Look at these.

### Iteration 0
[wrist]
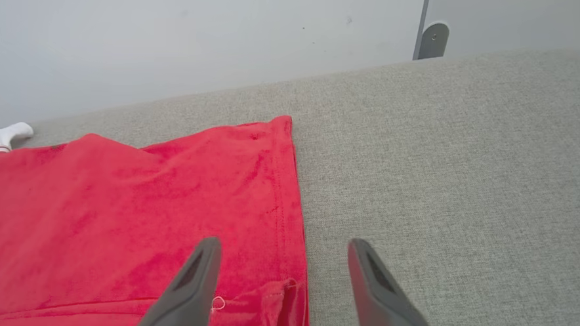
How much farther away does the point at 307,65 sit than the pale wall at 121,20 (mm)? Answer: ~74 mm
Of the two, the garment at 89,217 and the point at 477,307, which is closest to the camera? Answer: The point at 477,307
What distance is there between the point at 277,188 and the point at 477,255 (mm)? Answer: ~134 mm

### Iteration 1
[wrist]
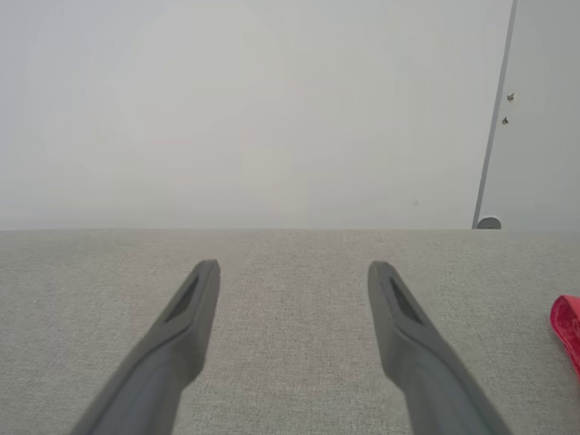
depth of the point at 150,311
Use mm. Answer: ~335 mm
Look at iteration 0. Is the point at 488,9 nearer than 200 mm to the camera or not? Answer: No
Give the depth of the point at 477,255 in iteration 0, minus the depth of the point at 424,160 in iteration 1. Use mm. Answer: -418 mm
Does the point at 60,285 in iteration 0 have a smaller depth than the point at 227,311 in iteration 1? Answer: Yes
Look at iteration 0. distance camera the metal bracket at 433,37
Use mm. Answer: ~503 mm
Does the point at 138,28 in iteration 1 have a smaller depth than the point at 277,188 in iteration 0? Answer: No
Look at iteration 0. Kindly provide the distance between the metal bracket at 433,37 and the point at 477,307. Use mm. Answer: ~436 mm
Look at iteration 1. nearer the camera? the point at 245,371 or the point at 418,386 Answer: The point at 418,386
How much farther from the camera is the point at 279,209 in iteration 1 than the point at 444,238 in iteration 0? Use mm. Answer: 459 mm
